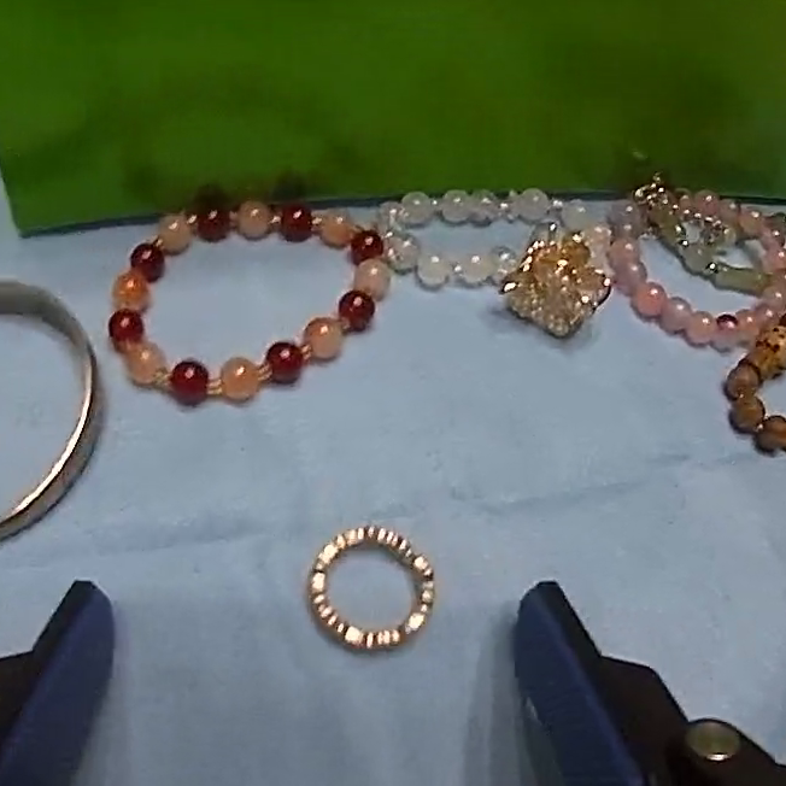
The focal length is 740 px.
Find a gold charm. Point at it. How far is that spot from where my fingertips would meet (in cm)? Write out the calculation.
Where the fingertips would meet: pixel (310, 593), depth ≈ 13.1 cm
Gold charm: pixel (555, 285), depth ≈ 15.6 cm
Ahead = object depth - fingertip depth = 15.6 - 13.1 = 2.5 cm
Right of the fingertips ≈ 5.4 cm
Down from the fingertips ≈ -6.0 cm
Total distance = √(ahead² + right² + down²) = √(2.5² + 5.4² + (-6.0)²) = 8.5 cm
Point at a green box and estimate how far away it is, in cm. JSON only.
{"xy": [434, 59], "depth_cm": 14.4}
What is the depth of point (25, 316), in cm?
15.5
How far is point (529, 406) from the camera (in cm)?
15.2
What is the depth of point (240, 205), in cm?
17.2
